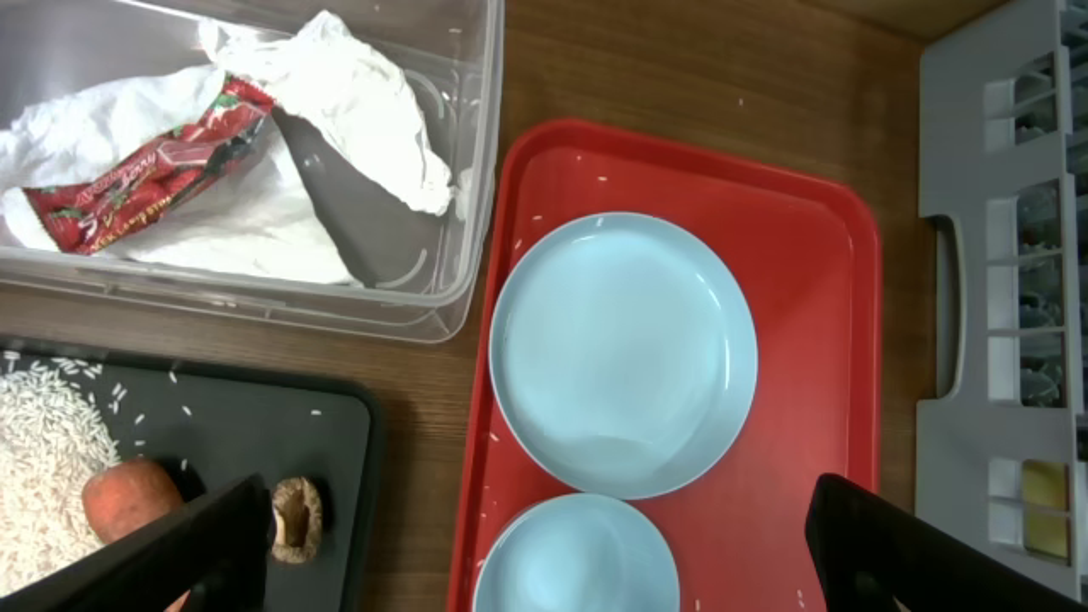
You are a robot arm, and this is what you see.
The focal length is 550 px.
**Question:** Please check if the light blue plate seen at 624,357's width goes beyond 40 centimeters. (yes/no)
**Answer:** No

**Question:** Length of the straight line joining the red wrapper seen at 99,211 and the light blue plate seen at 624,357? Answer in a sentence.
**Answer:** In the real scene, the red wrapper seen at 99,211 and the light blue plate seen at 624,357 are separated by 30.7 centimeters, point to point.

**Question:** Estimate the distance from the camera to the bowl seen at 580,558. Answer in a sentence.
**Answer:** Relative to the camera, the bowl seen at 580,558 sits at a depth of 34.2 centimeters.

